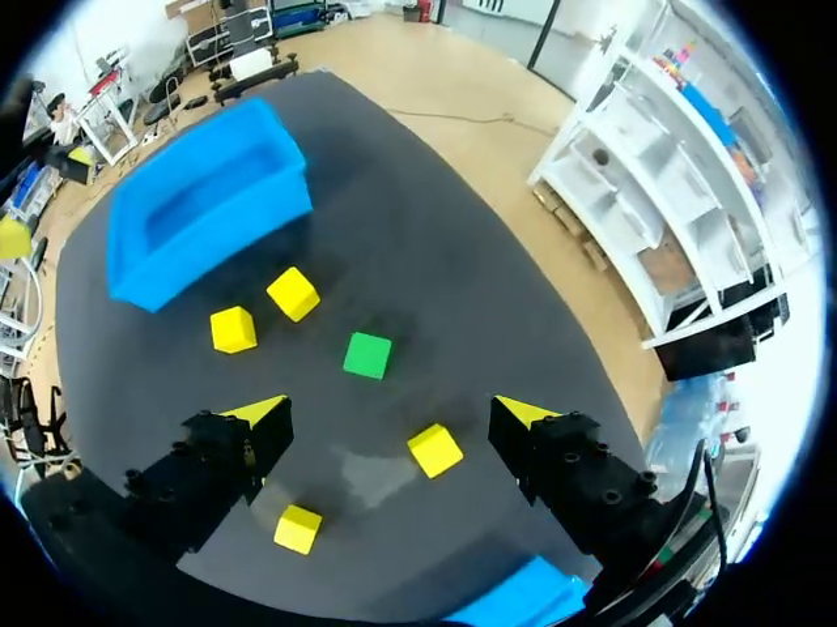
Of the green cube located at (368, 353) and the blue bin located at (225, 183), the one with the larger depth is the blue bin.
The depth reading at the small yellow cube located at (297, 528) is 148 mm.
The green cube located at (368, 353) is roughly 30 mm across.
